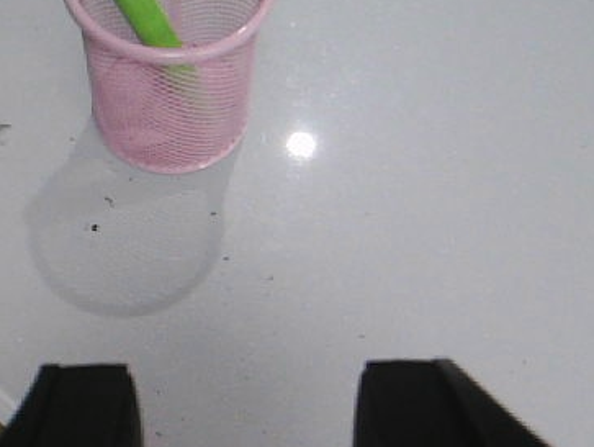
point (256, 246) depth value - 388 millimetres
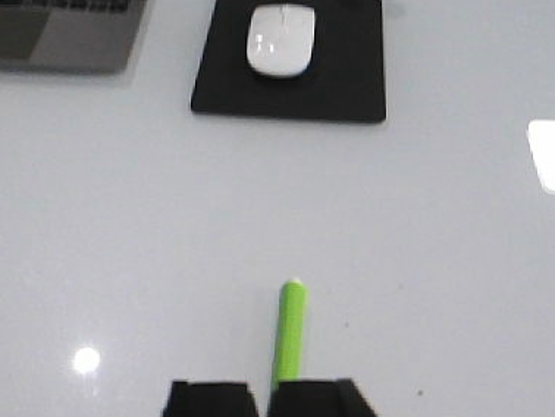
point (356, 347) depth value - 445 millimetres
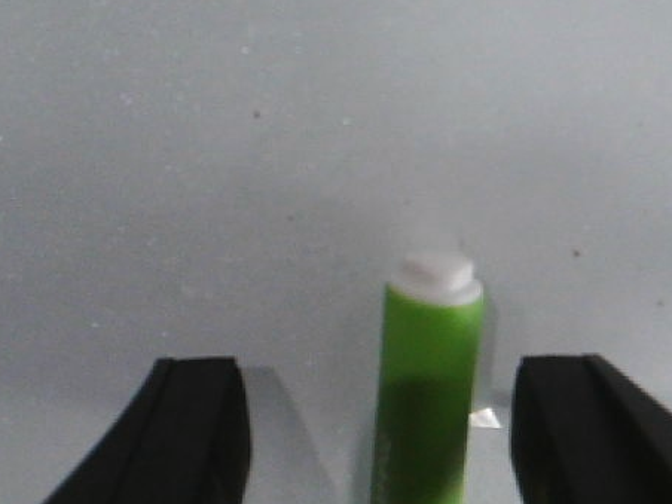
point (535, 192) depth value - 121 millimetres
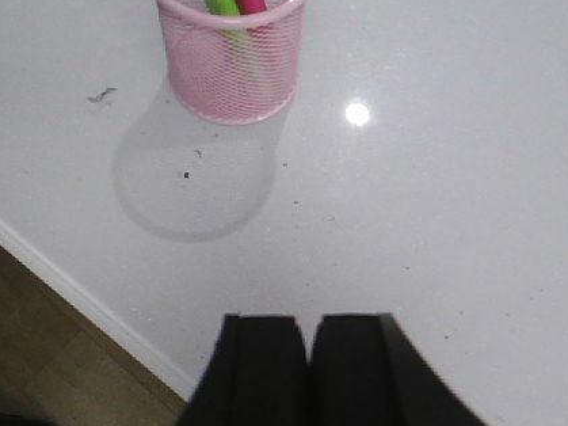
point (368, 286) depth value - 366 millimetres
